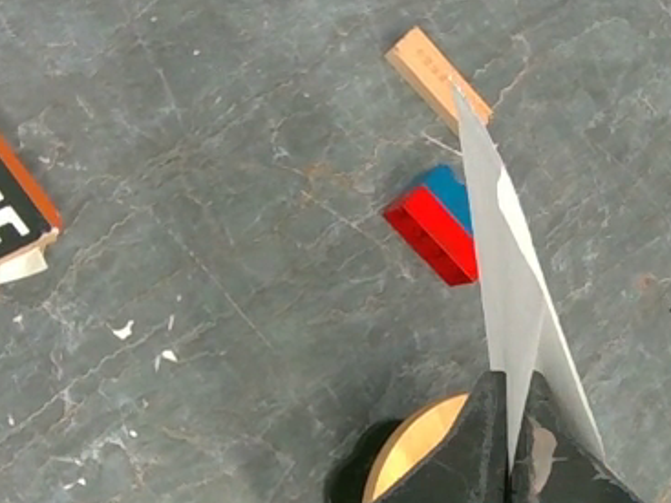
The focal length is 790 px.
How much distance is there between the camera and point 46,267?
405 mm

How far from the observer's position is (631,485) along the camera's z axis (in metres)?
0.530

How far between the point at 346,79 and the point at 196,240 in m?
0.133

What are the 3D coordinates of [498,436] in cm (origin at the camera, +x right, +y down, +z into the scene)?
(2.2, 2.5, 10.6)

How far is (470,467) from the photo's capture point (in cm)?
9.4

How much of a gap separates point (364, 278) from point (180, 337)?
10.9 centimetres

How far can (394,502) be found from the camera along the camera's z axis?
0.086 meters

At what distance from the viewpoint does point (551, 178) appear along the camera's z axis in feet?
1.760

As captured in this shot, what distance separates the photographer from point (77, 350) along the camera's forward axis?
0.425m

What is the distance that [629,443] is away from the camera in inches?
21.00

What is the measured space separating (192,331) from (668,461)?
0.349m

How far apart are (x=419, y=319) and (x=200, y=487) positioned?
0.156 metres

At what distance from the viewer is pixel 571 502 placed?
0.081 meters

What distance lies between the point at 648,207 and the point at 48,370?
0.406 meters

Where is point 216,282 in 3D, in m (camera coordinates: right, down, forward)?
(-0.061, 0.017, 0.452)

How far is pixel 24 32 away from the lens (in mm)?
437

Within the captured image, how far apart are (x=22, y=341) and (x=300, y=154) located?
6.77 inches

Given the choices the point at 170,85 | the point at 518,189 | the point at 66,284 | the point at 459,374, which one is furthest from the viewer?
the point at 518,189

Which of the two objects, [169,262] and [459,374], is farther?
[459,374]

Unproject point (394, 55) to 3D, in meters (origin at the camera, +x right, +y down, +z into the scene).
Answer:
(0.037, -0.119, 0.494)

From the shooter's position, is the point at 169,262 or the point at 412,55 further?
the point at 412,55

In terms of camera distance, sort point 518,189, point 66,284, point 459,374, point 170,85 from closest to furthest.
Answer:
1. point 66,284
2. point 170,85
3. point 459,374
4. point 518,189

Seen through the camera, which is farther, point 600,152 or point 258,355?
point 600,152
